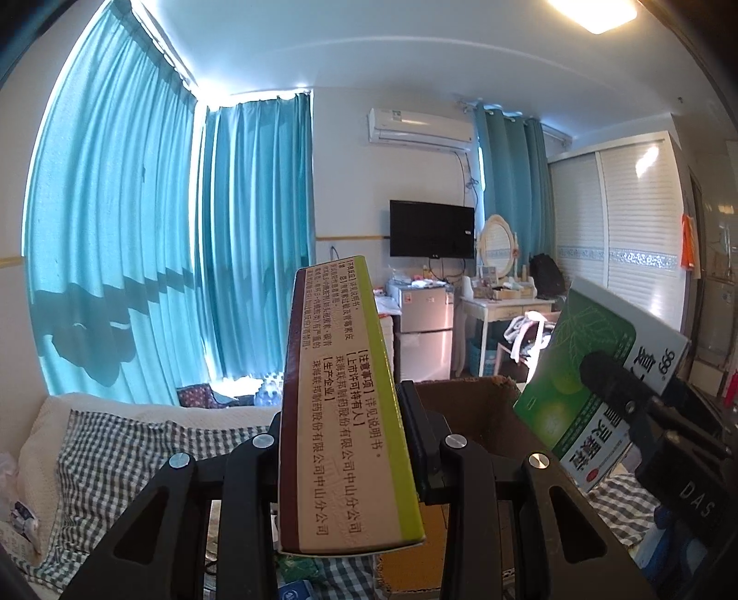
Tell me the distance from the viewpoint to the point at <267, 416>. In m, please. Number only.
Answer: 0.580
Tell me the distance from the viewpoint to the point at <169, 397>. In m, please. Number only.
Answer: 1.302
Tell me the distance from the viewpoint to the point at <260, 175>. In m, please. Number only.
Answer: 1.940
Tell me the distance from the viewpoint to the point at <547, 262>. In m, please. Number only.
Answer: 2.205
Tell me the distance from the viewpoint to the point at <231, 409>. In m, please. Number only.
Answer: 0.602
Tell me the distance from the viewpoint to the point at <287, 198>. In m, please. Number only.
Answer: 2.011
